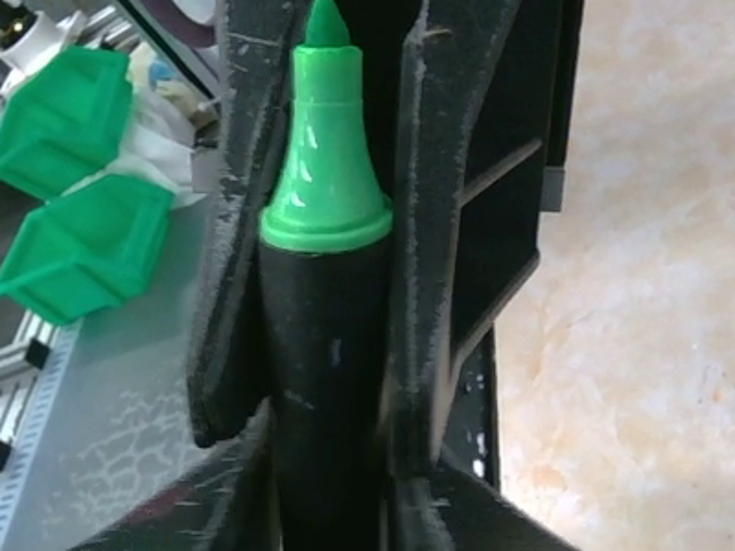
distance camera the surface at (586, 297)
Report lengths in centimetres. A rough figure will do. 51
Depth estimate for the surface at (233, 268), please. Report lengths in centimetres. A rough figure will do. 10
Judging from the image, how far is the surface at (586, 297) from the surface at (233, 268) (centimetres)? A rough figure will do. 44
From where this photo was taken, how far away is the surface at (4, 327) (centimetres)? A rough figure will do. 279
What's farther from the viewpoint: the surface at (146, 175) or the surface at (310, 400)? surface at (146, 175)
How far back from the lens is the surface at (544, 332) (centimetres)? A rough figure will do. 52
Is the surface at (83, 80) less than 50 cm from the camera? no
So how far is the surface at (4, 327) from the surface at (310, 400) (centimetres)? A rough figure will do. 299
